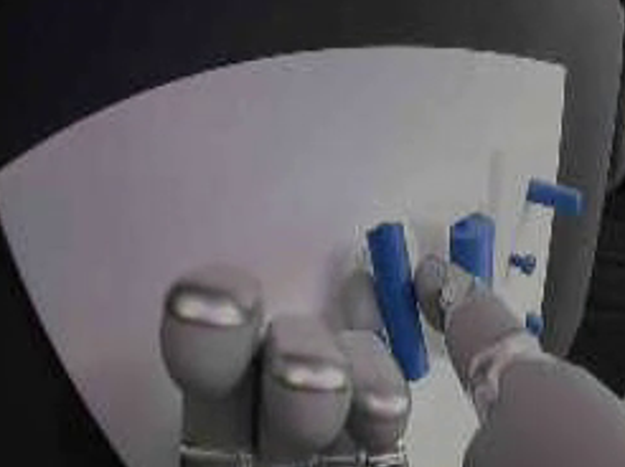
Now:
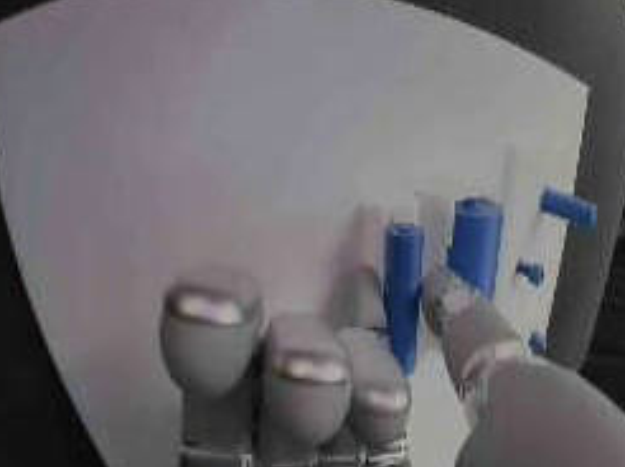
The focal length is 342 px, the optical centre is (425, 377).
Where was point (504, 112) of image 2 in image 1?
[487, 122]
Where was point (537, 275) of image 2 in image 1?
[529, 264]
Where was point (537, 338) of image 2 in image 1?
[533, 318]
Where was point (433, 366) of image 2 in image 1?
[435, 361]
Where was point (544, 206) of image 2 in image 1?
[531, 197]
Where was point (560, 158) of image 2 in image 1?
[542, 148]
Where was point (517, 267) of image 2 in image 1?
[509, 260]
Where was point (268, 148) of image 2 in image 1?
[279, 220]
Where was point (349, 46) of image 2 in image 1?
[342, 103]
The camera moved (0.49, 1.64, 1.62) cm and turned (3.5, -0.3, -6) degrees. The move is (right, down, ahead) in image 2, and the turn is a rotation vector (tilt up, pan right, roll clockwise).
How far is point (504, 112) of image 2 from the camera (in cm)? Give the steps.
Match in image 1: (487, 122)
Lens distortion: too large to triangulate
Depth ≈ 17.6 cm
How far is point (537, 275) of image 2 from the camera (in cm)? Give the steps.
Match in image 1: (529, 264)
Lens distortion: too large to triangulate
Depth ≈ 23.5 cm
